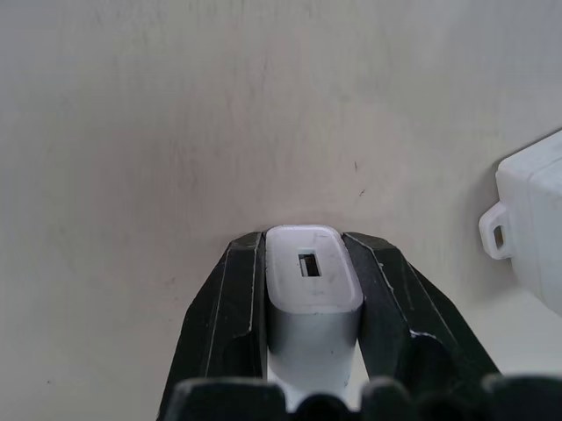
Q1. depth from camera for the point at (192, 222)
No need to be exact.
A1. roughly 4 in

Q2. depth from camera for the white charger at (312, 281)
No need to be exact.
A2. roughly 3 in

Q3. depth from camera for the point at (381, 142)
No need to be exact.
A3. roughly 4 in

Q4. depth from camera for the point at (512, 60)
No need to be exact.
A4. roughly 4 in

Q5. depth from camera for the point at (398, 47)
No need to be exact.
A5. roughly 4 in

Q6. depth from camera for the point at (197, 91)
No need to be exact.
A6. roughly 3 in

